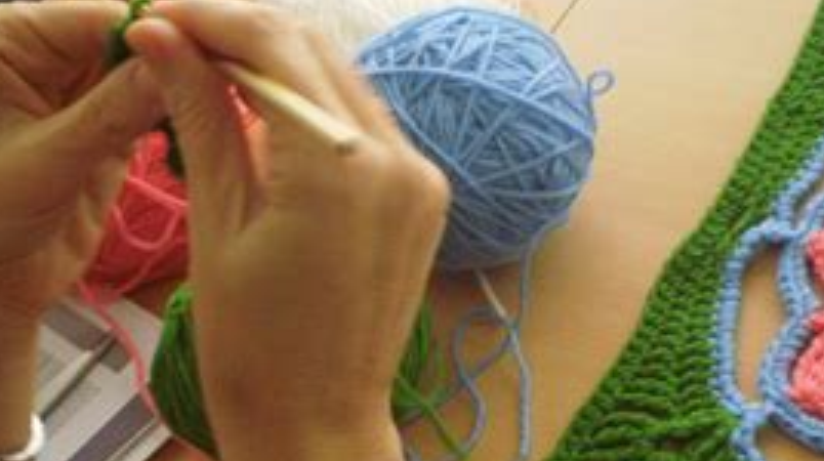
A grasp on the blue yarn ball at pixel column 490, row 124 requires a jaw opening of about 9.7 cm.
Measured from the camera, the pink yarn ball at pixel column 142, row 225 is 79.8 cm away.
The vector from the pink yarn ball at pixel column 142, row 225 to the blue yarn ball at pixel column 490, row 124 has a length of 16.5 cm.
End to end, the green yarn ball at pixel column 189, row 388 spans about 11.3 cm.
